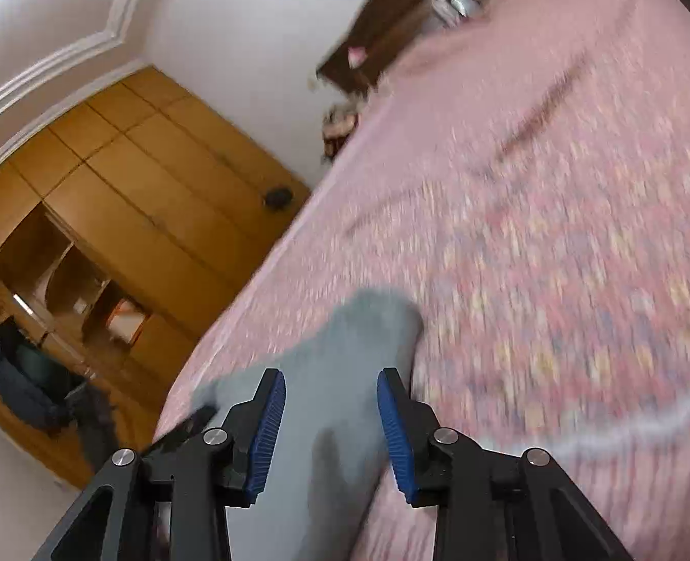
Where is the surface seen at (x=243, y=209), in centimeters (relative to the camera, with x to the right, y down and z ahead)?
(-77.3, -55.0, 229.7)

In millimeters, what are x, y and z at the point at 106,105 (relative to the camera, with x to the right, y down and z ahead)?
(-1999, -1547, 1814)

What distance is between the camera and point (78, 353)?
1.444 m

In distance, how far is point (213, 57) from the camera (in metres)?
2.095

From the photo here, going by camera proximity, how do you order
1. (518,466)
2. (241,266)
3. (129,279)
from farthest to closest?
(241,266) > (129,279) > (518,466)

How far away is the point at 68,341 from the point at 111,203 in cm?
97.0

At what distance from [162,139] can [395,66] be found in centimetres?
185.3

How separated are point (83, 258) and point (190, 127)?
143.8 cm

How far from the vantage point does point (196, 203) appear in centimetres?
207.2

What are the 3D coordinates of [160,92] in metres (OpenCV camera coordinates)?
(-1.698, -1.805, 2.215)

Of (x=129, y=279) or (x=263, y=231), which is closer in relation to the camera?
(x=129, y=279)

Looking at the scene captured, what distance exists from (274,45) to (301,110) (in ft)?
2.043

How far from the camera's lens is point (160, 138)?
207.2cm

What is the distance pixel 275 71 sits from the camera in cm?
210.3

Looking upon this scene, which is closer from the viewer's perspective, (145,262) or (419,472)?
(419,472)

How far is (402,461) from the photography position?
76mm

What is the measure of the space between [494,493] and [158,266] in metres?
2.093

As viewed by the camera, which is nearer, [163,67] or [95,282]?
[95,282]

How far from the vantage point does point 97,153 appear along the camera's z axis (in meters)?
1.684

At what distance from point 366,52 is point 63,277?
2.532m

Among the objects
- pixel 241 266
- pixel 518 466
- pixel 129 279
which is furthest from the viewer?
pixel 241 266

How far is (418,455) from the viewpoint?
0.072 meters

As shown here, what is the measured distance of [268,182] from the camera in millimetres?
2554
